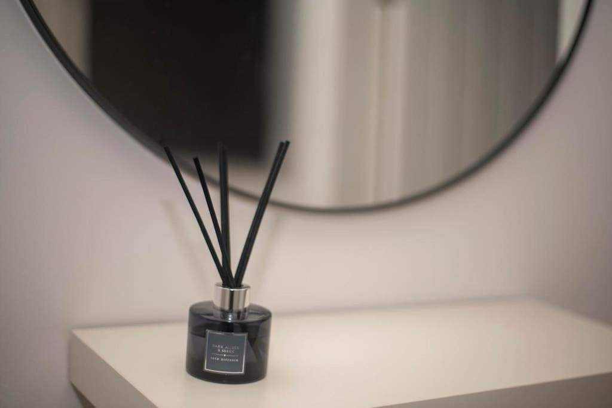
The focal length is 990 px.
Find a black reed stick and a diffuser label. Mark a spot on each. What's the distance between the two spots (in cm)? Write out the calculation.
Black reed stick: at (260, 212), depth ~ 84.8 cm
Diffuser label: at (225, 352), depth ~ 80.5 cm
Offset across the image ~ 11.7 cm
Depth offset = 84.8 - 80.5 = 4.3 cm
Distance = sqrt(offset across the image**2 + depth offset**2) = sqrt(11.7**2 + 4.3**2) = 12.5 cm
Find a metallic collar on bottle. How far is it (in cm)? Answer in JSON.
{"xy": [230, 298], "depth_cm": 81.8}
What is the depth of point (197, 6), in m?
0.940
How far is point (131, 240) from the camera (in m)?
0.947
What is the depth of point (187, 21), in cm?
93.8
